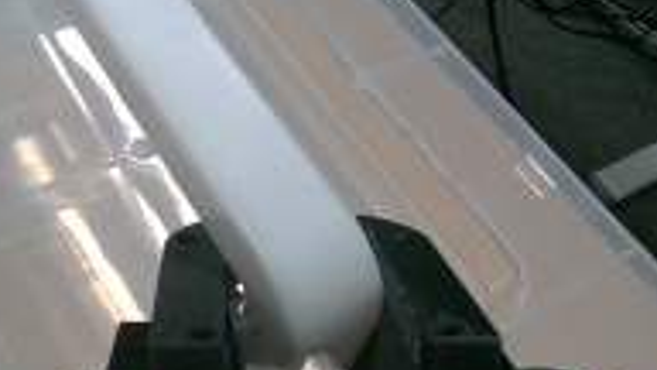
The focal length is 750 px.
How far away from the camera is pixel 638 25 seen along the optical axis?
1.822m

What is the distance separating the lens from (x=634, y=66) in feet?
5.651

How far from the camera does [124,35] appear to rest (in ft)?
0.348

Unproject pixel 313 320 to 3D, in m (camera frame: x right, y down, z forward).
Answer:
(-0.002, 0.016, 0.088)

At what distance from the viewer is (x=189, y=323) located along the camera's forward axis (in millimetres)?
78

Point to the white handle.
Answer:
(193, 87)

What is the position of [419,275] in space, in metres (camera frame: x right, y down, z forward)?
(0.011, 0.011, 0.092)

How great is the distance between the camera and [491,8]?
1690mm

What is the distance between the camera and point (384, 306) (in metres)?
0.090

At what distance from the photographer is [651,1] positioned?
6.237 ft

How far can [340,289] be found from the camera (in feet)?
0.294
